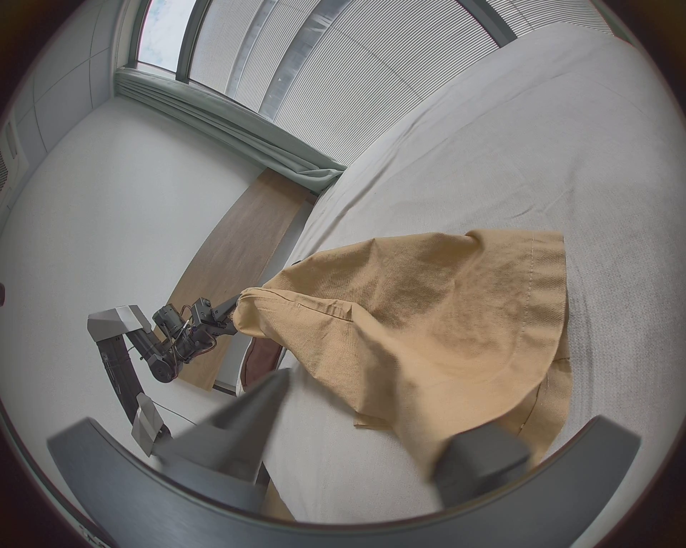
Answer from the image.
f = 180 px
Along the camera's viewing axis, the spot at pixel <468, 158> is 24.3 centimeters out.
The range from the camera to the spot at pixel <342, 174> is 116.1 centimeters.
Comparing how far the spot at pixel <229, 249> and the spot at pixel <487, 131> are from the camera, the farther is the spot at pixel <229, 249>.
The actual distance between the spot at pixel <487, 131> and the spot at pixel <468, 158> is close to 8.1 centimeters.
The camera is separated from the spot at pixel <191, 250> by 87.5 centimeters.
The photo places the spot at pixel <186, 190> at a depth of 92.2 centimeters.
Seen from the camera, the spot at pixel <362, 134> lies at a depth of 100.5 centimeters.
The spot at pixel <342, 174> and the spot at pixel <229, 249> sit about 87.0 centimeters from each other.
